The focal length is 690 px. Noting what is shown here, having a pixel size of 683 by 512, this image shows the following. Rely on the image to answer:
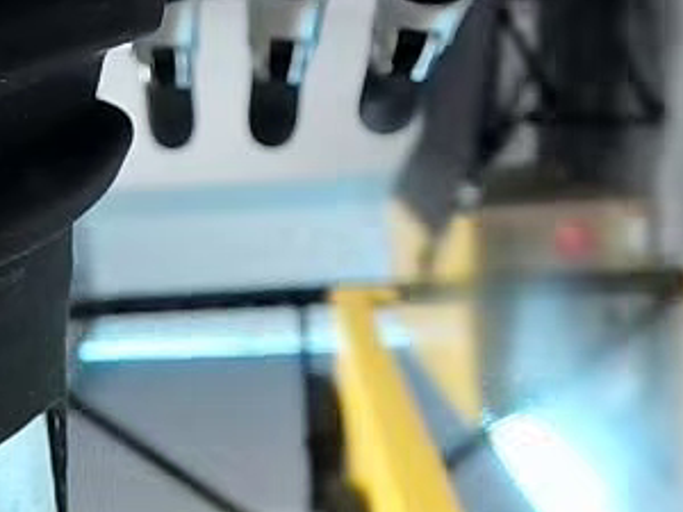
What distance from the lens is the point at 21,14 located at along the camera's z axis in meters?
0.053

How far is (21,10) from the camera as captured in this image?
0.173ft

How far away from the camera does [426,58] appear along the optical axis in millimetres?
148

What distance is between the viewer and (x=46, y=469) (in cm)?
8.4

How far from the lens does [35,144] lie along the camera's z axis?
2.45 inches

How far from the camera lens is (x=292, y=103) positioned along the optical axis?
0.591 feet

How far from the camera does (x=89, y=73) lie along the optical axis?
6.7 cm

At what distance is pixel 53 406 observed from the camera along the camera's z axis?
83 mm
